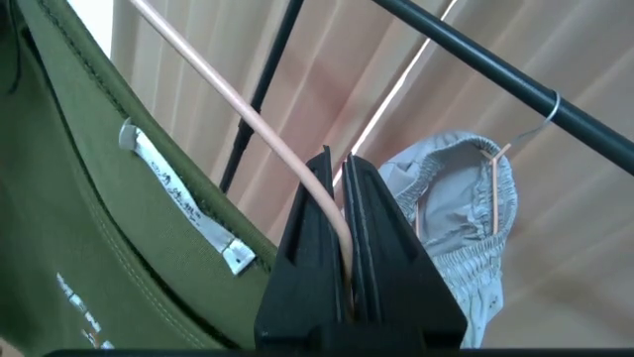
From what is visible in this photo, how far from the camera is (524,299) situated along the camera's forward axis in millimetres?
617

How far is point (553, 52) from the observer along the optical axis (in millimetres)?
450

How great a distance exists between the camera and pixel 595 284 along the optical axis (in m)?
0.53

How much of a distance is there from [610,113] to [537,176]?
129 mm

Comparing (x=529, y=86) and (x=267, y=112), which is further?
(x=267, y=112)

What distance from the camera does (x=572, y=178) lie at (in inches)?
19.58

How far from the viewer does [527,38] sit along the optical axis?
463mm

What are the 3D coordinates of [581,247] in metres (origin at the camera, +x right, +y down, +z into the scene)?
(0.445, 0.114, 0.526)

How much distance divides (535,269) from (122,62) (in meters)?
1.42

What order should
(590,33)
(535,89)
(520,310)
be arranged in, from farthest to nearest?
(520,310), (590,33), (535,89)

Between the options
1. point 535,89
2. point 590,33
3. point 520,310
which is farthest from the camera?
point 520,310

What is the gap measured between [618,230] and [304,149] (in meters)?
0.63

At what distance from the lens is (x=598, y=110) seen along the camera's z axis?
0.45 metres

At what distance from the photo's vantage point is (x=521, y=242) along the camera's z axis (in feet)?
1.91

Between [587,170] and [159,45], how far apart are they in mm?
1128

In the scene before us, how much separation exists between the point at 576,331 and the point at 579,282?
0.11 m

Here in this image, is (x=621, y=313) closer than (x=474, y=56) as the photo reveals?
No

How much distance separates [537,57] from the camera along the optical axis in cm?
46.4

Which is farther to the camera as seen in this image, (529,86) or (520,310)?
(520,310)

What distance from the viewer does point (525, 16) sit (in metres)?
0.45

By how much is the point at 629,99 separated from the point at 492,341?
0.54 m

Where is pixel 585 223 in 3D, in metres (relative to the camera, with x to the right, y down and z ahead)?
(0.439, 0.072, 0.510)

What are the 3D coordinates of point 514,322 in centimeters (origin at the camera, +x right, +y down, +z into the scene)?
(40.8, 29.3, 64.4)
